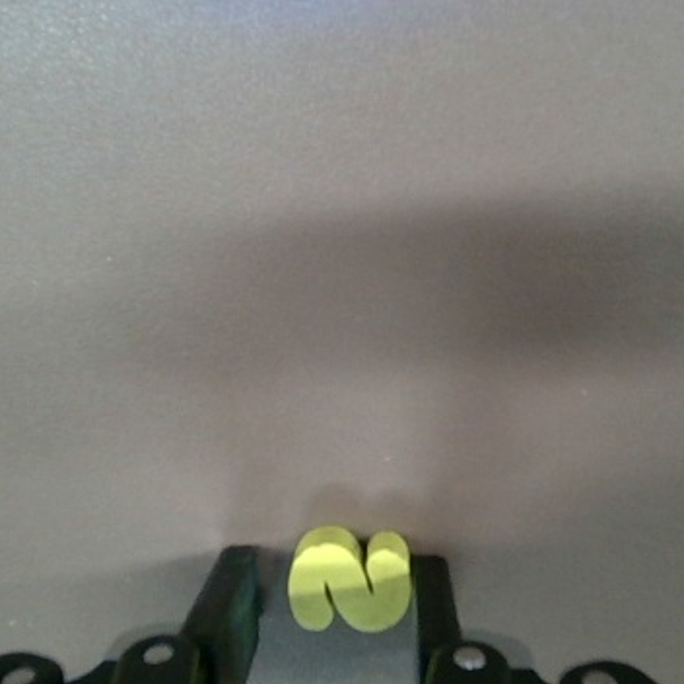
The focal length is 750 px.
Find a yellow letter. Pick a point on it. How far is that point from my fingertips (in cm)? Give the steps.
Where the fingertips would meet: at (338, 599), depth ≈ 16.4 cm
Yellow letter: at (329, 580), depth ≈ 14.8 cm
Ahead = object depth - fingertip depth = 14.8 - 16.4 = -1.6 cm
Right of the fingertips ≈ -0.1 cm
Down from the fingertips ≈ -1.0 cm
Total distance = sqrt(ahead^2 + right^2 + down^2) = sqrt((-1.6)^2 + (-0.1)^2 + (-1.0)^2) = 1.9 cm
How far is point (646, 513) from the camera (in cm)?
15.2
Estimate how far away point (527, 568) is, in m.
0.15
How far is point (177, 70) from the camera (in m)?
0.13
